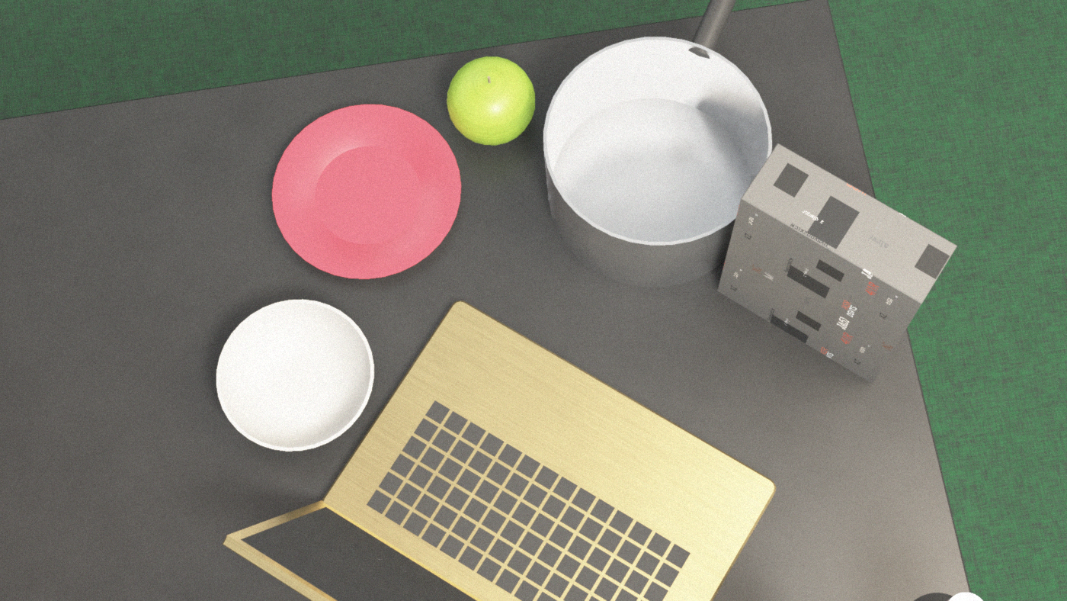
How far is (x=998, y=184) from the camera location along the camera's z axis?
2399mm

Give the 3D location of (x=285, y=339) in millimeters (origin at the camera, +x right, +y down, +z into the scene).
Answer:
(-225, 35, 1504)

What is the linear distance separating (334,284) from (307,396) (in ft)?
0.36

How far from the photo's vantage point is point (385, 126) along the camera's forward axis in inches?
61.91

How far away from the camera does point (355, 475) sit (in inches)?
57.51

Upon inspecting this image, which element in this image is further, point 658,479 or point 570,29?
point 570,29

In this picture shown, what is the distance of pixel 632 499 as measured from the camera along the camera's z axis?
144.9 centimetres

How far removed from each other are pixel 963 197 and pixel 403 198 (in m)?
1.12

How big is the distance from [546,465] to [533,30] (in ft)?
3.85

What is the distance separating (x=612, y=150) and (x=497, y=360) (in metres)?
0.23

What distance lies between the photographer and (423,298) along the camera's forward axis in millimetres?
1527

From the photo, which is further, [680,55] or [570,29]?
[570,29]

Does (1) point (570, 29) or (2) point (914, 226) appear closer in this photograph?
(2) point (914, 226)

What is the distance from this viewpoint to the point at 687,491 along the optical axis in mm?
1450

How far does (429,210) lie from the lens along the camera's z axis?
5.070 feet

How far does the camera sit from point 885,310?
1.33 metres

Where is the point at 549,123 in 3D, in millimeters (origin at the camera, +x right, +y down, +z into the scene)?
(14, -156, 1463)
